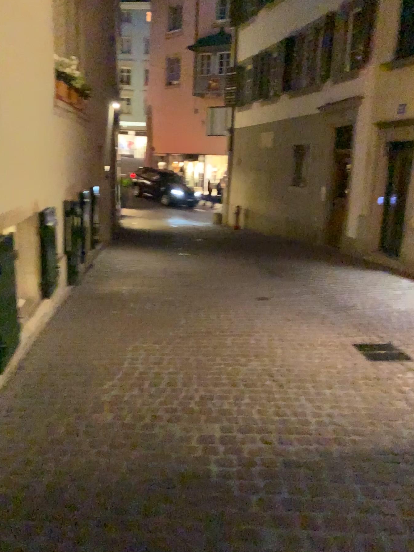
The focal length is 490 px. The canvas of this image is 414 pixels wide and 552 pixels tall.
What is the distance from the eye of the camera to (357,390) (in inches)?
139

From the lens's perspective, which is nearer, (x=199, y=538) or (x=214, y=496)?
(x=199, y=538)

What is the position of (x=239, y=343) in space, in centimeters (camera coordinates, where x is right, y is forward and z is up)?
(29, 441, -61)

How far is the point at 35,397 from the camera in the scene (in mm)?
3114

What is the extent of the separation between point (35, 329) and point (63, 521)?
8.67ft

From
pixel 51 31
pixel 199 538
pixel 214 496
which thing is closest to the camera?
pixel 199 538

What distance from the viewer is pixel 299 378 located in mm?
3692

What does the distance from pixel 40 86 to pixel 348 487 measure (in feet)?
12.9

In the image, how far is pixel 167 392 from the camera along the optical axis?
3319 mm

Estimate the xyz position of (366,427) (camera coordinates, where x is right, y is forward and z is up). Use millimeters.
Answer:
(967, 2974, -914)

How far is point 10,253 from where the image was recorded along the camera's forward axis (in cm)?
315

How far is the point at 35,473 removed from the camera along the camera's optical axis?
2.32m

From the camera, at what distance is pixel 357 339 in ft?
15.5

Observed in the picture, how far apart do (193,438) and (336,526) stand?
93 cm

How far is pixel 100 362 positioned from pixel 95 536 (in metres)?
1.93

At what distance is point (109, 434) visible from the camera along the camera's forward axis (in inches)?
107

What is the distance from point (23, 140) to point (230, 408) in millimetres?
2528

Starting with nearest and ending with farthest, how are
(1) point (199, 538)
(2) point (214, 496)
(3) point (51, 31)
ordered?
1. (1) point (199, 538)
2. (2) point (214, 496)
3. (3) point (51, 31)

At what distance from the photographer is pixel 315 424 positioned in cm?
298

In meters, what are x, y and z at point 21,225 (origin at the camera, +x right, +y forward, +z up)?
(-1.46, 3.87, 0.40)

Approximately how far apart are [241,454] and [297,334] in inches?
90.6

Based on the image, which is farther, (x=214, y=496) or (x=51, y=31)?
(x=51, y=31)
